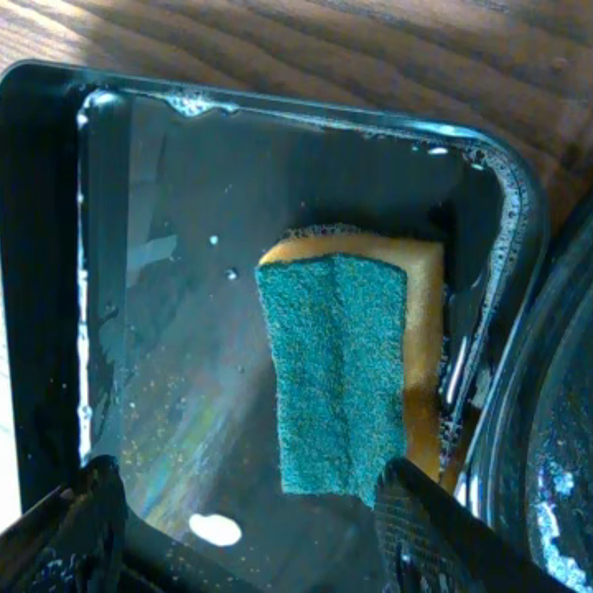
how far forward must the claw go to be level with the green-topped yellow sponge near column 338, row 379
The green-topped yellow sponge near column 338, row 379 is 2.7 inches ahead.
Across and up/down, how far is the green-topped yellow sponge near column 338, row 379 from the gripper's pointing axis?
To center the green-topped yellow sponge near column 338, row 379 on the tool axis, the gripper moves 1.1 inches right and 1.0 inches down.
